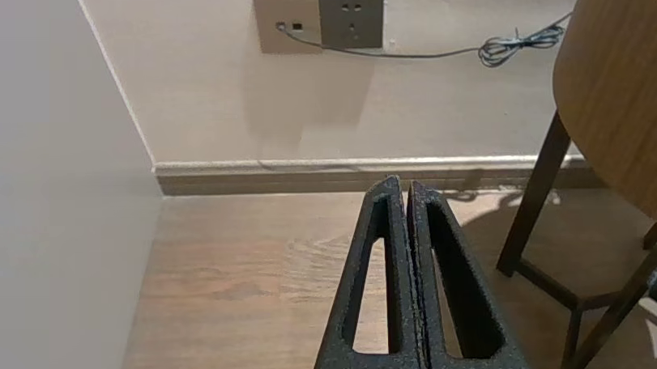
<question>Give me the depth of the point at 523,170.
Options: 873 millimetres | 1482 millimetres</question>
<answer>873 millimetres</answer>
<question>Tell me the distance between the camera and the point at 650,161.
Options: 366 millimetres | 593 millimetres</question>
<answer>366 millimetres</answer>
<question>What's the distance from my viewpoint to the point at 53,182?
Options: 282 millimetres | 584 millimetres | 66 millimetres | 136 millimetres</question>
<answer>584 millimetres</answer>
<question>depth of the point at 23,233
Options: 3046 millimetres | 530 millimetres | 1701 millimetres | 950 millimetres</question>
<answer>530 millimetres</answer>
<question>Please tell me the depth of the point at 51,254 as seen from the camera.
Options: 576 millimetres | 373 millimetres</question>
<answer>576 millimetres</answer>
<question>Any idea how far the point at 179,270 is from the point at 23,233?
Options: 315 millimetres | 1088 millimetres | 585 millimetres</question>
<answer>315 millimetres</answer>
